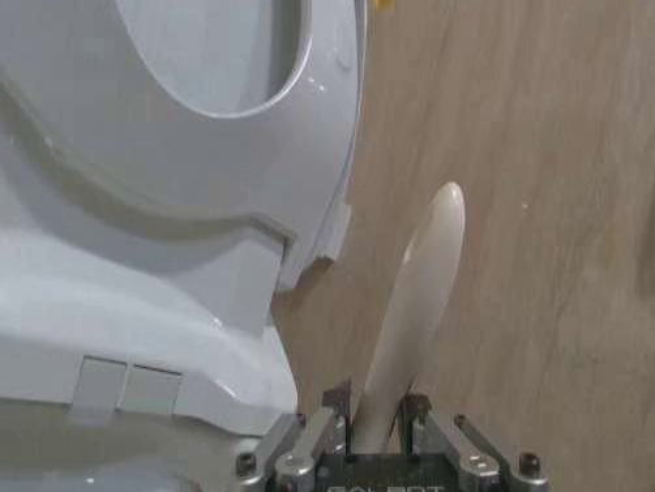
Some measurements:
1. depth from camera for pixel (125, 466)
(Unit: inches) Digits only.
13.4
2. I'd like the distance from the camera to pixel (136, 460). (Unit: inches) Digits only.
13.5
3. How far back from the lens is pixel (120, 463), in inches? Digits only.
13.3
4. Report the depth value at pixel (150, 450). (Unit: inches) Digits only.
13.4
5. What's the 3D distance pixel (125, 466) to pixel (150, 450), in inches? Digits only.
0.8
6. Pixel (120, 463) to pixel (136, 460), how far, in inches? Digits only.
0.4
